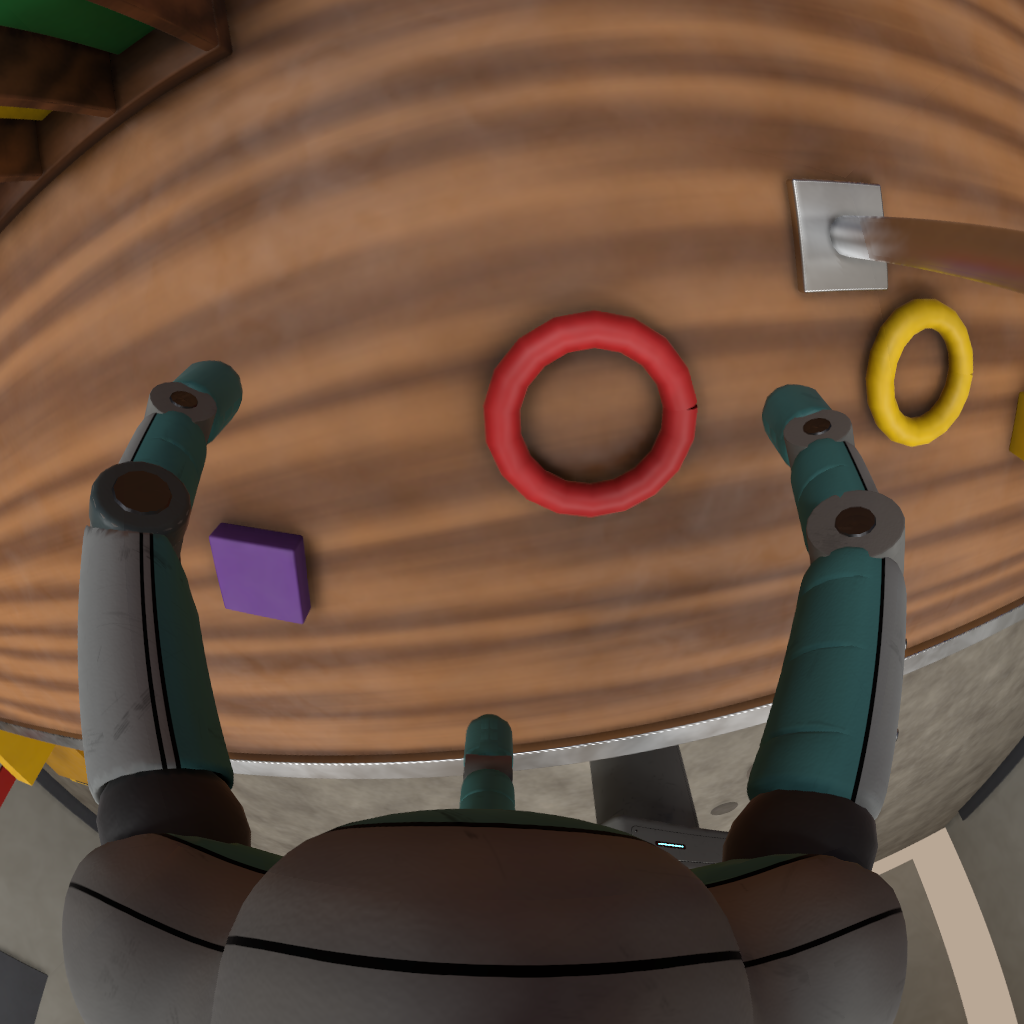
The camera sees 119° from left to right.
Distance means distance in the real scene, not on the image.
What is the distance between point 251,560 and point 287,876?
28.3cm

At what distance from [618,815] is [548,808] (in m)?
1.901

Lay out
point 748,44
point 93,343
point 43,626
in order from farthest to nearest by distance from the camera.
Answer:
point 43,626
point 93,343
point 748,44

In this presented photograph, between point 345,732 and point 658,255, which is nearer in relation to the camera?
point 658,255

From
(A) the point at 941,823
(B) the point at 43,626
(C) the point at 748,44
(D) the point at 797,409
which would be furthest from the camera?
(A) the point at 941,823

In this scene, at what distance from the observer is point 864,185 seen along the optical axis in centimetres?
16.7

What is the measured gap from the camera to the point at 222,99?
6.08 inches

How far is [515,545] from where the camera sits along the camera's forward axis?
28.5 cm

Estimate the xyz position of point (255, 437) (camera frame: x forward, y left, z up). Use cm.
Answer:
(24.9, 14.4, 4.2)

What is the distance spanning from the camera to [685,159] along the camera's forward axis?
17.9 centimetres

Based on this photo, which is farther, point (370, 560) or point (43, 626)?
point (43, 626)

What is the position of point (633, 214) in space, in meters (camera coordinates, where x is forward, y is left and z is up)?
(0.194, -0.056, 0.137)

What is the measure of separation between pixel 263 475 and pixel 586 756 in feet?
1.089

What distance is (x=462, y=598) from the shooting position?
0.305 meters

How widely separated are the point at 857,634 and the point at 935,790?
501.1cm

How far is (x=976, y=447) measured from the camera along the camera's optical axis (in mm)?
246

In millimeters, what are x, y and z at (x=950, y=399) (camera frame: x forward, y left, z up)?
(217, -274, 70)

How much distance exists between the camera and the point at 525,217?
19.6 centimetres

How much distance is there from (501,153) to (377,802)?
256.9 centimetres

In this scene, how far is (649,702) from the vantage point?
361 millimetres

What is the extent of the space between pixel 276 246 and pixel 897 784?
163.58 inches

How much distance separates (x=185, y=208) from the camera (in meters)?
0.182

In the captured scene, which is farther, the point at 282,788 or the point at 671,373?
the point at 282,788
